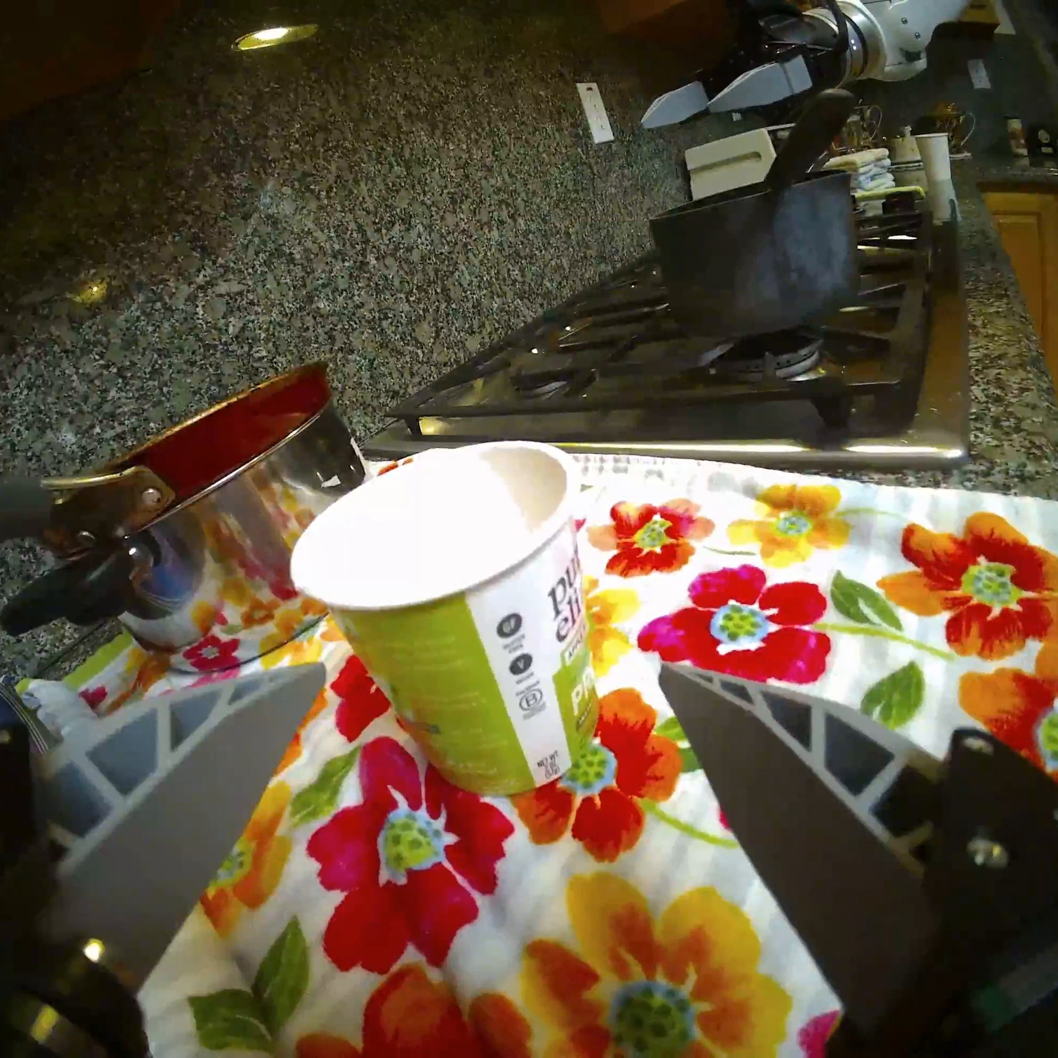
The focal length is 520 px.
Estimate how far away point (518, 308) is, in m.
0.78
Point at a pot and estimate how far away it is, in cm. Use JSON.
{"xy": [758, 258], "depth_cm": 31.6}
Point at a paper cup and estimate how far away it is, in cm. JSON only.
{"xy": [417, 604], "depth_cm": 11.5}
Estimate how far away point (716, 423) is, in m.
0.32
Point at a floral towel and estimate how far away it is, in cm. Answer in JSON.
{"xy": [388, 909], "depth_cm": 14.7}
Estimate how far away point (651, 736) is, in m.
0.17
